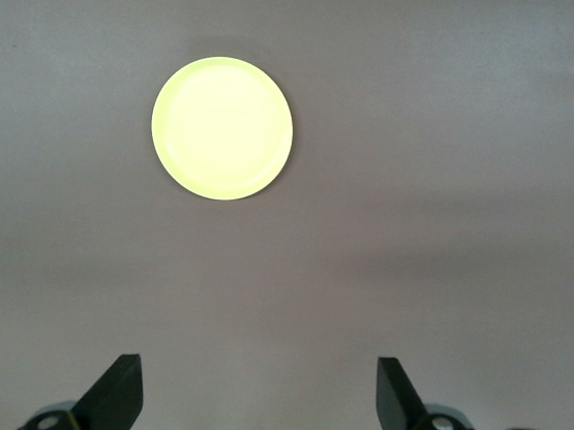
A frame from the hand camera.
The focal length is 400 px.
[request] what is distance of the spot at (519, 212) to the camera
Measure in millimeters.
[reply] 587
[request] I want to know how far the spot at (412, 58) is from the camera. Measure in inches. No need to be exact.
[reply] 21
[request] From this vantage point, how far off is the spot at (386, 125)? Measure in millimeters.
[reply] 551
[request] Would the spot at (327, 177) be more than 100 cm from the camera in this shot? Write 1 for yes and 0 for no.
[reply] 0
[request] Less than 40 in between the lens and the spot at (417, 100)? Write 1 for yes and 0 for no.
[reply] 1
